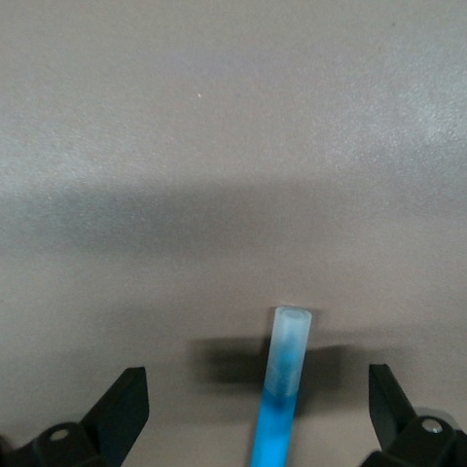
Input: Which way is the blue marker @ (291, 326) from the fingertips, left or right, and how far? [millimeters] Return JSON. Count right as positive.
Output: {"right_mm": 14}
